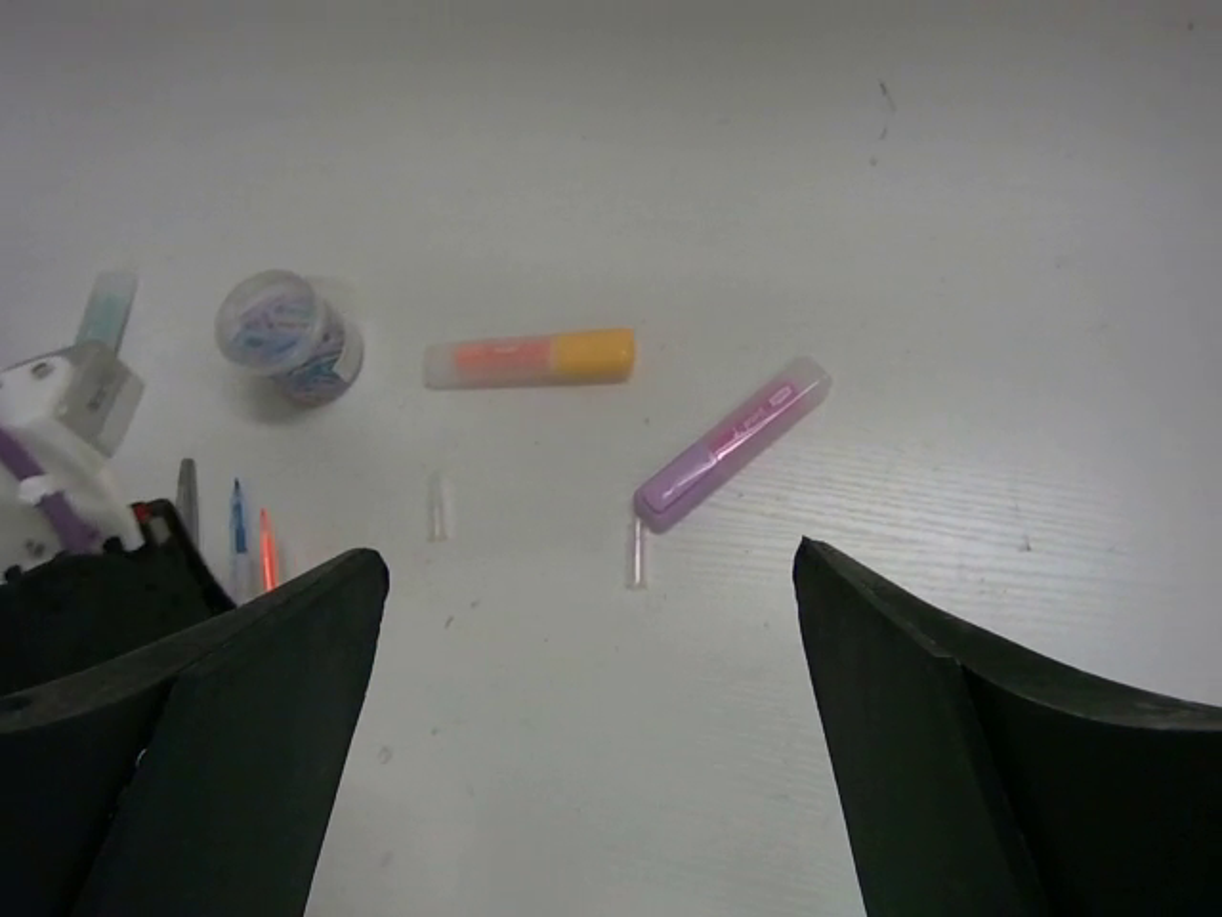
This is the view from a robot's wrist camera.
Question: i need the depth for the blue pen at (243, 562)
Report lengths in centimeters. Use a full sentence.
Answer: The camera is separated from the blue pen at (243, 562) by 41 centimeters.

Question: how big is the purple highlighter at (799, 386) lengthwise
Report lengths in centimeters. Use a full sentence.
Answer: Taking its longest dimension, the purple highlighter at (799, 386) measures about 12 centimeters.

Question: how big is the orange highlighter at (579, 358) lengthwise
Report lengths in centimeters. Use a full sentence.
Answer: Measured along its longest side, the orange highlighter at (579, 358) is about 12 centimeters.

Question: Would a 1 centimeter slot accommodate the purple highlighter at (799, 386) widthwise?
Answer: no

